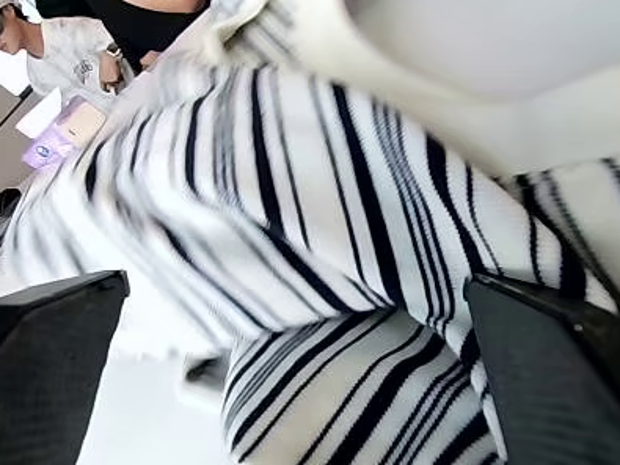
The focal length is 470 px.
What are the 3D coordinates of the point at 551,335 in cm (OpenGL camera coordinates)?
(3.5, -1.5, -6.7)

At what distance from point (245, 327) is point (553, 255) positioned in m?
0.083

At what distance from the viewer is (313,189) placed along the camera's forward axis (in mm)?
123

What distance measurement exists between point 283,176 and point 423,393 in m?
0.065

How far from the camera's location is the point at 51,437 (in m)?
0.071

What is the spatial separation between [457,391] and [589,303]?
3.9cm

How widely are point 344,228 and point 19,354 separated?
7.1 centimetres

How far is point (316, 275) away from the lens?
11.8 cm

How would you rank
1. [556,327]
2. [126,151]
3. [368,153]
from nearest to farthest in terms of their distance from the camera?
[556,327], [368,153], [126,151]

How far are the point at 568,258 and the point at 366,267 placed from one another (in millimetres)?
42

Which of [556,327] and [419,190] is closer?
[556,327]

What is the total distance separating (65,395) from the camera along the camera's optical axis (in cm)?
7.6

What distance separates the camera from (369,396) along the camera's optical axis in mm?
113

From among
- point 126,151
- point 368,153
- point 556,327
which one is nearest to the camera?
point 556,327

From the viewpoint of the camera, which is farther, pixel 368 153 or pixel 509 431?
pixel 368 153

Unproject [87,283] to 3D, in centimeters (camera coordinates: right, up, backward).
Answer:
(-4.1, -0.9, -8.7)

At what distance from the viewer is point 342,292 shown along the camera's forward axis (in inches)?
4.52

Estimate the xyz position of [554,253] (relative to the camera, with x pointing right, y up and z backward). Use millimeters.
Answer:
(44, -4, -86)

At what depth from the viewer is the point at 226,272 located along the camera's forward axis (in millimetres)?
136

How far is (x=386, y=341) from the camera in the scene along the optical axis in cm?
11.1

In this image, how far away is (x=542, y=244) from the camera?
0.287 feet

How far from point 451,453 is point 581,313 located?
46 mm
